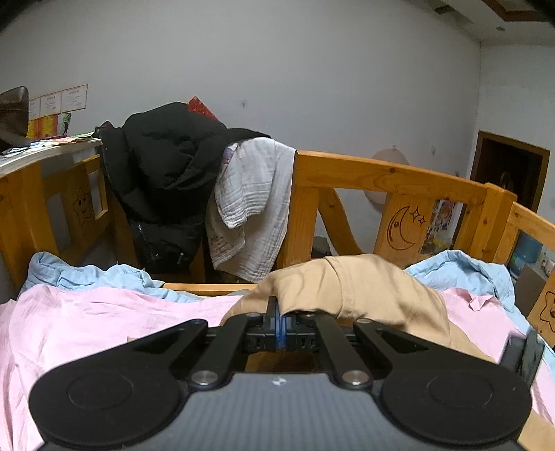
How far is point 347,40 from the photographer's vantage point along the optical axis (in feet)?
5.203

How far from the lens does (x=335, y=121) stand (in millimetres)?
1899

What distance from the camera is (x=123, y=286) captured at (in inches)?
13.53

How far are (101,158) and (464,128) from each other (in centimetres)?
306.8

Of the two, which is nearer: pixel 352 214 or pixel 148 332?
pixel 148 332

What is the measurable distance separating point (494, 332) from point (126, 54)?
8.272 feet

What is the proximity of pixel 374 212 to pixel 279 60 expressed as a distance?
155.1cm

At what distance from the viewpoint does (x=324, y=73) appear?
170.6 centimetres

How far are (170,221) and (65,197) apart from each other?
0.309 meters

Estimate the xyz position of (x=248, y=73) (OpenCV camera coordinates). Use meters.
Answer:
(-0.248, -1.251, 1.630)

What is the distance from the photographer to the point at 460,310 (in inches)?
16.39

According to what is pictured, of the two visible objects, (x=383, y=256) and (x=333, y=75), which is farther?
(x=333, y=75)

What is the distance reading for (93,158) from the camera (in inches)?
23.23

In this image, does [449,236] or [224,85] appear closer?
[224,85]

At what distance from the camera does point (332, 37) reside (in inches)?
61.69

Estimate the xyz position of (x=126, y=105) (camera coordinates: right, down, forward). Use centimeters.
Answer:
(-121.2, -106.3, 155.0)

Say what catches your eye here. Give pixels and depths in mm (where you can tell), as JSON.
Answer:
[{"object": "black jacket", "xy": [167, 173], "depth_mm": 570}, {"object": "large tan garment", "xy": [350, 288]}, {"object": "white cloth", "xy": [253, 208], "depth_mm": 809}, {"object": "wooden bed rail", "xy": [389, 177], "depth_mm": 432}, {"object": "doorway", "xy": [506, 173]}]

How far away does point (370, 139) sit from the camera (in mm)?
2009
